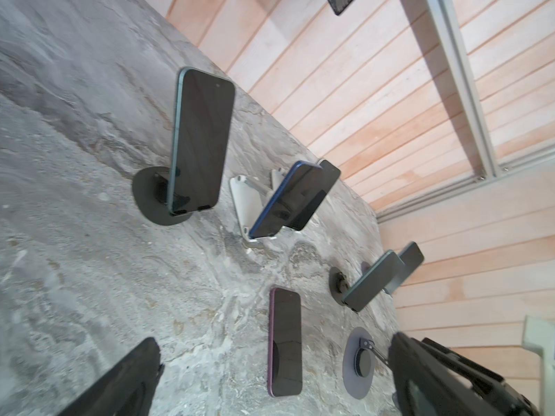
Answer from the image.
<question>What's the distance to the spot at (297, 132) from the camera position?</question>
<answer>About 67.0 centimeters from the camera.</answer>
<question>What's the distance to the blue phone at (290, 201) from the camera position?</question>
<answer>About 37.8 centimeters from the camera.</answer>
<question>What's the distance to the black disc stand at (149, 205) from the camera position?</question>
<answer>About 30.3 centimeters from the camera.</answer>
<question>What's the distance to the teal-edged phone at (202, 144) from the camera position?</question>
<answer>About 26.3 centimeters from the camera.</answer>
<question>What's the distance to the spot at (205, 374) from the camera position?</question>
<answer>About 27.9 centimeters from the camera.</answer>
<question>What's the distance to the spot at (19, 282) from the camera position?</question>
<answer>About 19.9 centimeters from the camera.</answer>
